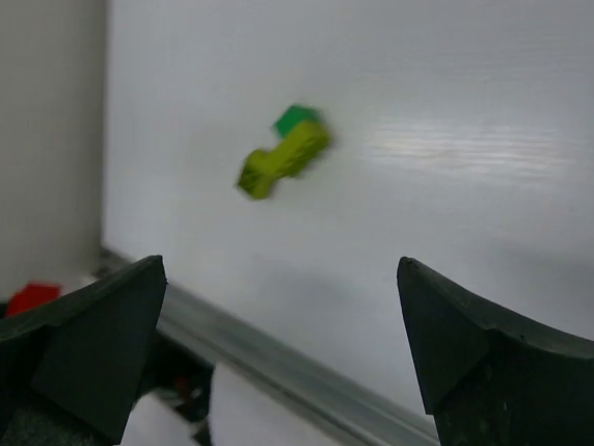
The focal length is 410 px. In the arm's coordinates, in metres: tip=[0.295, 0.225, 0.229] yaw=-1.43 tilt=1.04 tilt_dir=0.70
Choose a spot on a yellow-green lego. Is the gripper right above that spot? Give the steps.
Yellow-green lego: pixel (255, 182)
Spot straight below the gripper: (478, 229)
Offset right in the image ≈ -0.220 m
Offset up in the image ≈ 0.037 m
Image right, in the arm's axes = (cos(yaw), sin(yaw)) = (cos(-1.43), sin(-1.43)) = (0.140, -0.990)
Image up, in the arm's axes = (-sin(yaw), cos(yaw)) = (0.990, 0.140)
Move = offset right × image right + offset up × image up = -0.220 × (0.140, -0.990) + 0.037 × (0.990, 0.140) = (0.006, 0.223) m
Goal = tip + move = (0.295, 0.225) + (0.006, 0.223) = (0.301, 0.448) m
Distance to move = √(0.006² + 0.223²) = 0.223 m
Lined up (within 0.02 m)? 0.223 ≥ 0.02, so no
